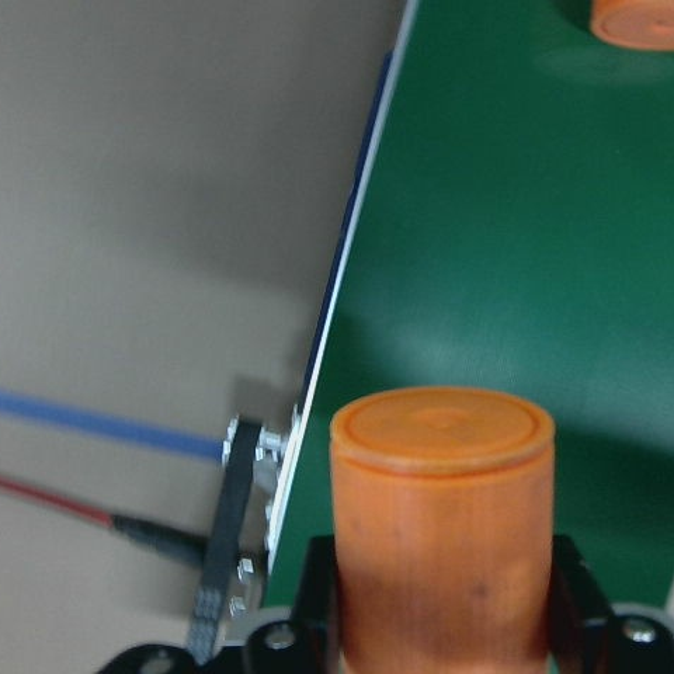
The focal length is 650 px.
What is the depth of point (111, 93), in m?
0.274
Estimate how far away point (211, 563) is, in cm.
25.1
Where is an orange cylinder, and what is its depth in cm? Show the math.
Position in the image: (441, 469)
Edge pixels: (336, 530), (551, 530)
Size in pixels = 551 − 336 = 215 px
Actual size ≈ 4.2 cm
Distance from the camera = focal length × actual size ÷ size in pixels = 650 × 4.2 ÷ 215 = 12.7 cm
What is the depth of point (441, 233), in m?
0.221
